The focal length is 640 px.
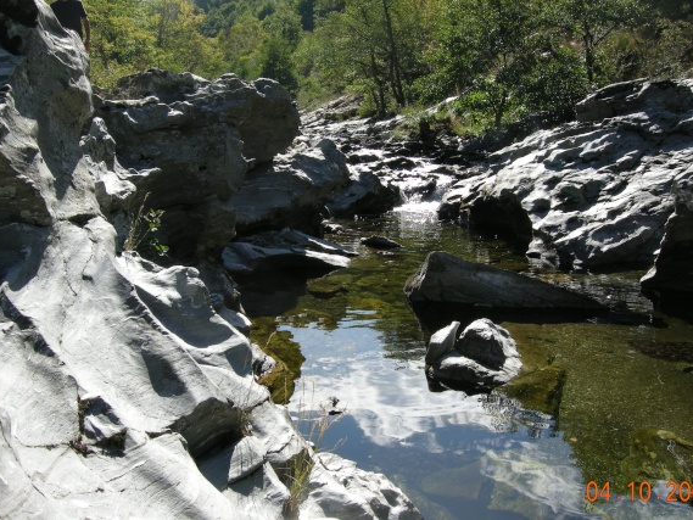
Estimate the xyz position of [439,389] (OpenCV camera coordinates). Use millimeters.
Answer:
(1047, 1458, 7155)

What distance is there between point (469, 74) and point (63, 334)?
1148 inches

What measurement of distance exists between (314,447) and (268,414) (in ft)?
1.74

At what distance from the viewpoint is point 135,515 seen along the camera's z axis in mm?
3039

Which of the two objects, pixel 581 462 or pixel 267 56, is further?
pixel 267 56

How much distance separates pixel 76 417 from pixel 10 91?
2866 mm

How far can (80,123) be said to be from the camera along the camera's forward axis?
6.37 metres

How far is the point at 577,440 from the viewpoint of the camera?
578 cm

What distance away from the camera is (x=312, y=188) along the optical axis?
1494 cm

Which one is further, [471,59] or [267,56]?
[267,56]

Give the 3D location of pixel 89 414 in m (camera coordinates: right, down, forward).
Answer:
(-1.39, 0.84, 3.48)

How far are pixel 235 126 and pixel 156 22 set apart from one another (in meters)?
49.0

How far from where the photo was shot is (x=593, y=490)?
5021mm

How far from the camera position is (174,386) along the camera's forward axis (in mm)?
3996

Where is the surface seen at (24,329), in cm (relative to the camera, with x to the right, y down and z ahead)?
(-192, 42, 386)

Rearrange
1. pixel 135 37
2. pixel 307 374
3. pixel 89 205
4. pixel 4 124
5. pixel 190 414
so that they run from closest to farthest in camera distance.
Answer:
pixel 190 414 → pixel 4 124 → pixel 89 205 → pixel 307 374 → pixel 135 37

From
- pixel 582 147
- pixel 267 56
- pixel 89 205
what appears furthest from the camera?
pixel 267 56

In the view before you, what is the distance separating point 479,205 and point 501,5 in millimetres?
13619

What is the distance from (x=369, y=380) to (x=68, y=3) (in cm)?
596

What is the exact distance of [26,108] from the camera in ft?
17.2

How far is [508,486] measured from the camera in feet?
17.1

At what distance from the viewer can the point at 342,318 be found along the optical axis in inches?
394

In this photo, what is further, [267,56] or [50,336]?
[267,56]
